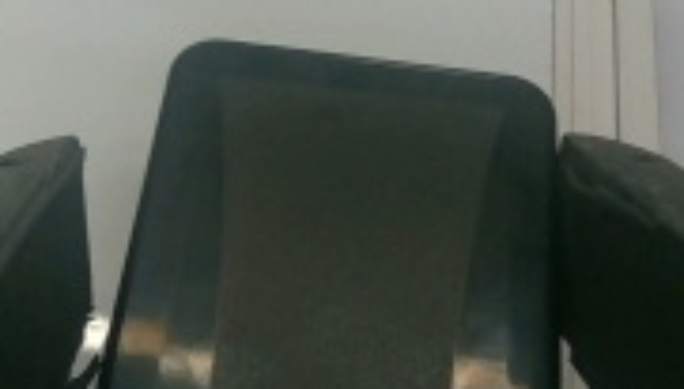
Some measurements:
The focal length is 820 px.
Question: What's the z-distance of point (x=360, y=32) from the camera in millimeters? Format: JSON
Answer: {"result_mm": 149}

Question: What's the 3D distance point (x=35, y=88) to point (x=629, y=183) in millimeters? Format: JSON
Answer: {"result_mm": 98}

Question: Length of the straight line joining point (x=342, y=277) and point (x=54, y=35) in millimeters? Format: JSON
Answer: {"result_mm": 87}

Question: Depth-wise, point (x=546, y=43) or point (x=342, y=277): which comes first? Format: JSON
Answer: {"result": "point (x=342, y=277)"}

